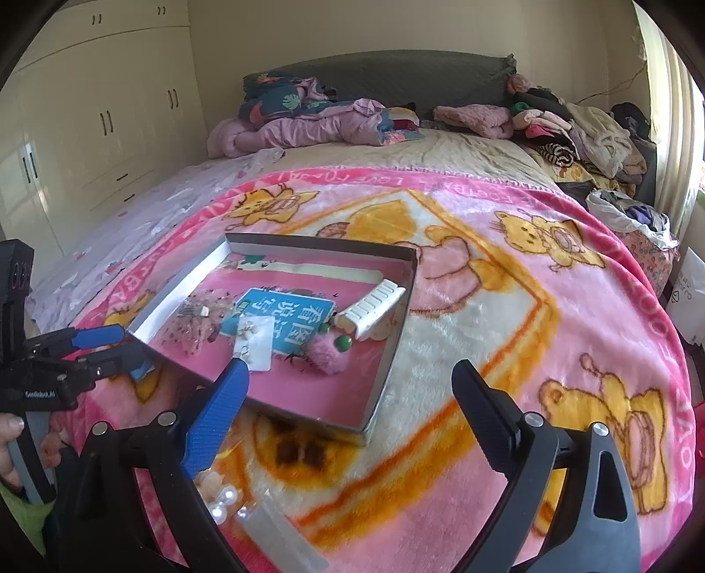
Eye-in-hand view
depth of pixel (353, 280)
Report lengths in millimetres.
340 millimetres.
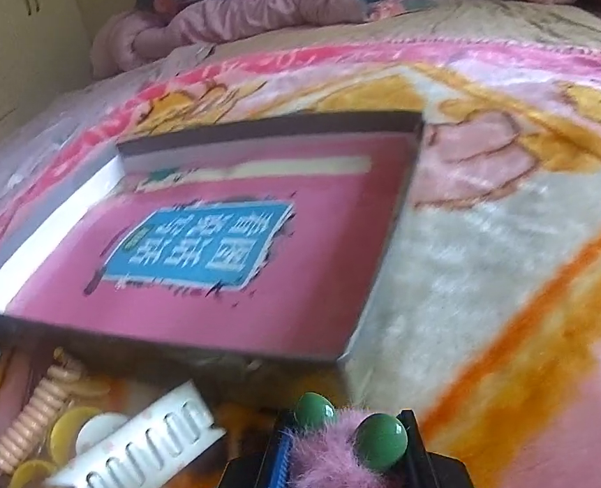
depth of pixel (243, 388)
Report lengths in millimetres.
162 millimetres.
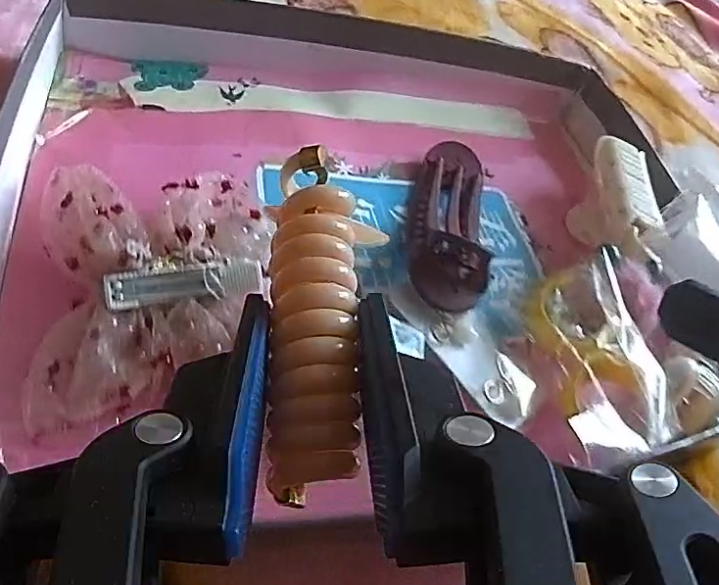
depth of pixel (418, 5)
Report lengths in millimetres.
387 millimetres.
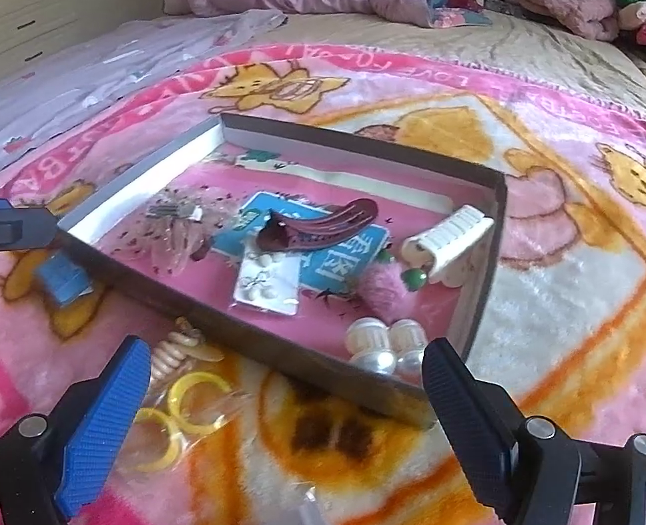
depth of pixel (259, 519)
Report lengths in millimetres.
176 millimetres.
